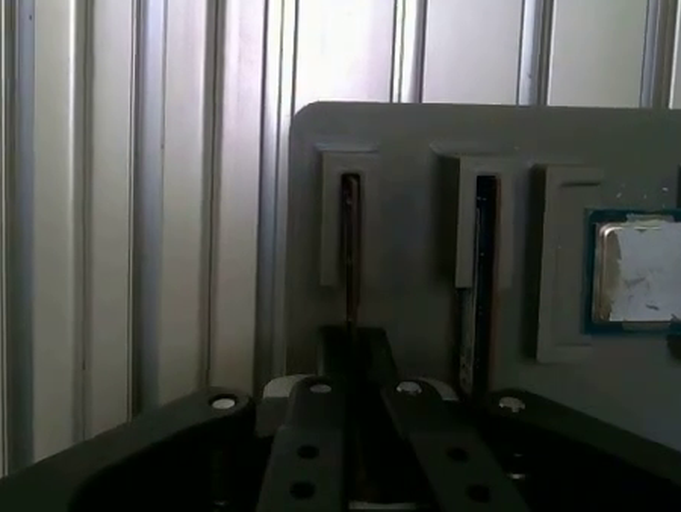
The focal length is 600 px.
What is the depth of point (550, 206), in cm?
16.8
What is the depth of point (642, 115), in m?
0.176
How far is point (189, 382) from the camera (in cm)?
18.9
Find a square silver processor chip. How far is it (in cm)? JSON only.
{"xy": [648, 255], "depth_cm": 16.8}
